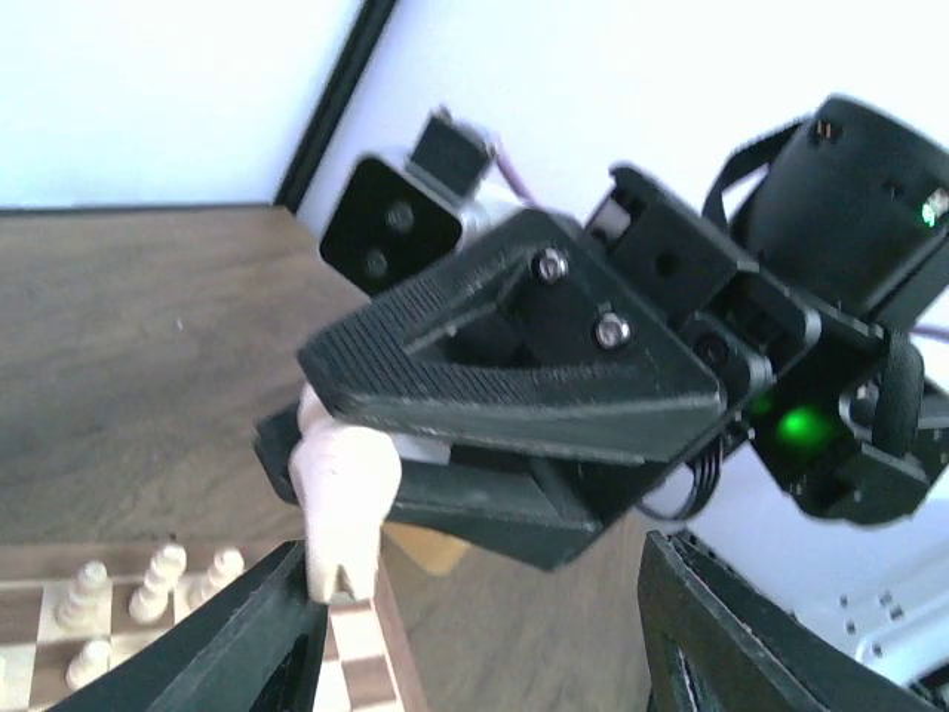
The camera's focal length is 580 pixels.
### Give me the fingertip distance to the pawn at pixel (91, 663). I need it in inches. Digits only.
11.1

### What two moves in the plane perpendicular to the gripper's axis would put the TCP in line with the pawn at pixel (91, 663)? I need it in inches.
left: 7.3, down: 6.9

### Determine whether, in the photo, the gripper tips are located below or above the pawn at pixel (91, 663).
Above.

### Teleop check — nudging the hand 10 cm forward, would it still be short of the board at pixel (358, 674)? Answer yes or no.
Yes.

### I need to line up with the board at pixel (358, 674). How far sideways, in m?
left: 0.076

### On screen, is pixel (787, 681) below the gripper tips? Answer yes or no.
Yes.

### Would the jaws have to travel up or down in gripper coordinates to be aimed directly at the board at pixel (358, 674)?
down

